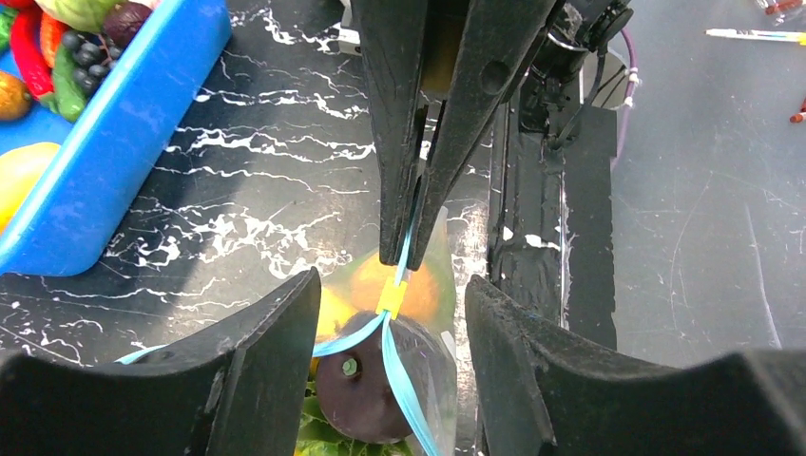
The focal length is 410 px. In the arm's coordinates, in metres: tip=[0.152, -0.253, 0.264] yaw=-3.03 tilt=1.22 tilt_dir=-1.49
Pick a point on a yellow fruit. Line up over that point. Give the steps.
Yellow fruit: pixel (26, 161)
Spot straight below the gripper: (390, 283)
Gap right in the picture ≈ -0.323 m
Gap up in the picture ≈ 0.152 m
Picture right, in the arm's axes = (cos(yaw), sin(yaw)) = (cos(-3.03), sin(-3.03)) = (-0.994, -0.111)
Picture up, in the arm's axes = (-sin(yaw), cos(yaw)) = (0.111, -0.994)
Move = gap right × picture right + gap up × picture up = -0.323 × (-0.994, -0.111) + 0.152 × (0.111, -0.994) = (0.338, -0.115) m
Goal = tip + move = (0.152, -0.253) + (0.338, -0.115) = (0.490, -0.368) m
Length of the move = √(0.338² + (-0.115)²) = 0.357 m
Lined up to begin with (within 0.02 m)? 0.357 ≥ 0.02, so no
